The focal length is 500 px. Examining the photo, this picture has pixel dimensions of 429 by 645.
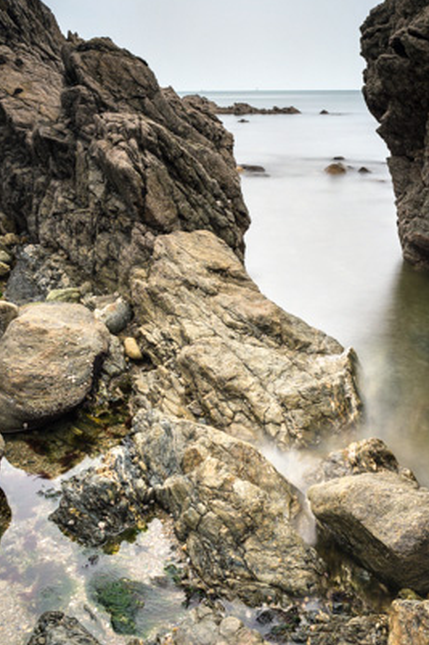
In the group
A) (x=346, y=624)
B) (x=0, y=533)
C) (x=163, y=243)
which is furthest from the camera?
(x=163, y=243)

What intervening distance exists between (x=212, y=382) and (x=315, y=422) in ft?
8.56

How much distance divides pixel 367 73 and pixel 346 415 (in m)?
17.7

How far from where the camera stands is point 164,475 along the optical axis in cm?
1011

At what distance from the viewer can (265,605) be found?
8030mm

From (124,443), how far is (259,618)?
197 inches

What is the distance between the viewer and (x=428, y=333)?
60.0 feet

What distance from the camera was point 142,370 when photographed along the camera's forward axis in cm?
1385

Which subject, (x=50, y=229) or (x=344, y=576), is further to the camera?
(x=50, y=229)

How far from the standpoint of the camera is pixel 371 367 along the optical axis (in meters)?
16.0

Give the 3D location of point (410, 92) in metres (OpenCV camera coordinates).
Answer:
(7.49, -8.82, 19.21)

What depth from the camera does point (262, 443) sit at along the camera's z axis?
11332 mm

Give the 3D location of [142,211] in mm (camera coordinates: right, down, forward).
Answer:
(-2491, -3802, 16899)

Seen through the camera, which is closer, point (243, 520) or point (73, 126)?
point (243, 520)

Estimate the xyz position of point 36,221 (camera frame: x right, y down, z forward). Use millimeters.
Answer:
(-7780, -4411, 21328)

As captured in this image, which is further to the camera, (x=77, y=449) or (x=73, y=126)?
(x=73, y=126)

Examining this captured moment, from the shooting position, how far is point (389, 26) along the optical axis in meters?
20.0

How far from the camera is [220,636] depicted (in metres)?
6.97

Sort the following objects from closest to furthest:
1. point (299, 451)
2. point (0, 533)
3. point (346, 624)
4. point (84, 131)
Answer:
point (346, 624)
point (0, 533)
point (299, 451)
point (84, 131)

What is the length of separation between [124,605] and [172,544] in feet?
4.57

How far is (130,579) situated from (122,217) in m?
12.2

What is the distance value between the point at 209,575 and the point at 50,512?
3.39 metres

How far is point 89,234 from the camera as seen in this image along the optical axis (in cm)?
1861
